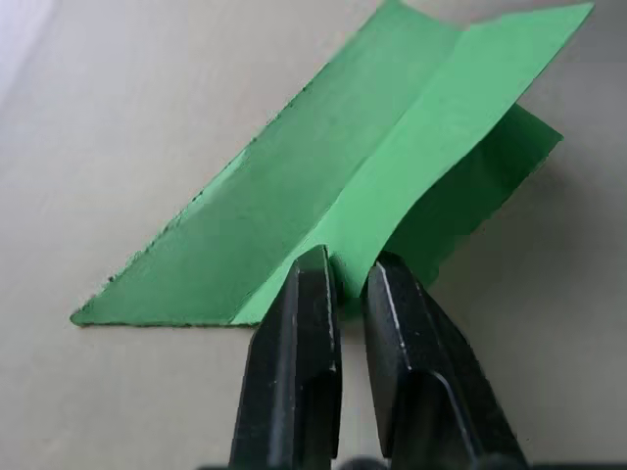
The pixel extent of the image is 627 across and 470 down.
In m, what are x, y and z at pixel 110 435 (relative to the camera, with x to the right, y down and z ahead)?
(-0.061, 0.060, 0.113)

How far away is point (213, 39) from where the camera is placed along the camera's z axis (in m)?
0.169

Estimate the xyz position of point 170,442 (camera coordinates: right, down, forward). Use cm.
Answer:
(-4.2, 6.0, 11.0)

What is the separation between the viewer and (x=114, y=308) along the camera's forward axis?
127mm

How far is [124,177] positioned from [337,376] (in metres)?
0.124

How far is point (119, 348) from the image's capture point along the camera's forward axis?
12.2cm

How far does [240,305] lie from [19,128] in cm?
13.3

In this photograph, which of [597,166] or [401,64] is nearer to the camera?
[597,166]

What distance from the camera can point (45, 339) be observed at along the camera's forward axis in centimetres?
12.7

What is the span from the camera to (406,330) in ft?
0.215

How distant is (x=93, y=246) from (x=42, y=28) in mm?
126

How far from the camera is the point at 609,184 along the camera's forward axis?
121mm

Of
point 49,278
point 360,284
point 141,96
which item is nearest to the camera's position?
point 360,284

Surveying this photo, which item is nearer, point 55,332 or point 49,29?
point 55,332

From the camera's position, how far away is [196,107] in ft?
0.510

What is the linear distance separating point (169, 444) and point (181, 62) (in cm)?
14.8

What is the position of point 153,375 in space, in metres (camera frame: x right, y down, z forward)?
(-0.050, 0.044, 0.118)

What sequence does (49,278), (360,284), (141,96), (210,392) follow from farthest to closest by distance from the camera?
1. (141,96)
2. (49,278)
3. (210,392)
4. (360,284)

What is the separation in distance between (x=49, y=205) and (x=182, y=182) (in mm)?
55

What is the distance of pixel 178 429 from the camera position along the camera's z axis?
0.111 metres

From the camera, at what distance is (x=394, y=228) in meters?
0.096

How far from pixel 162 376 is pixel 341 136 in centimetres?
9.9

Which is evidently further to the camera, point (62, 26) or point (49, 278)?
point (62, 26)
